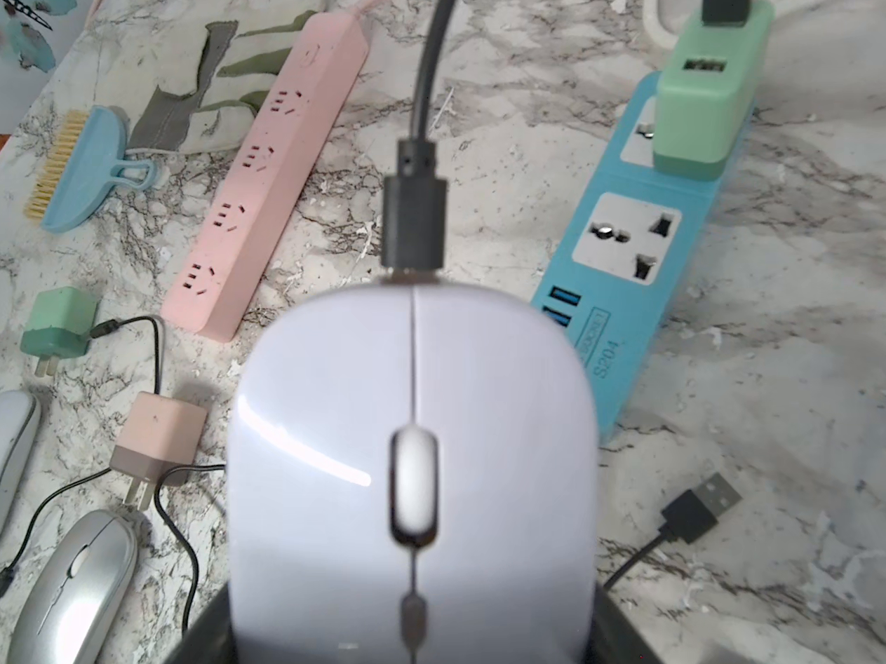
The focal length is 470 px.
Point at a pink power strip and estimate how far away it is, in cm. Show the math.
Position in the image: (210, 295)
Opposite edges: (192, 331), (347, 12)
Apparent size = sqrt((347 - 192)**2 + (331 - 12)**2) = 355 px
Physical size ~ 22.6 cm
Depth = focal length * physical size / apparent size = 470 * 22.6 / 355 = 29.9 cm
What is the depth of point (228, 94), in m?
0.376
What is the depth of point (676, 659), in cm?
17.3
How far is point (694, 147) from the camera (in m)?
0.181
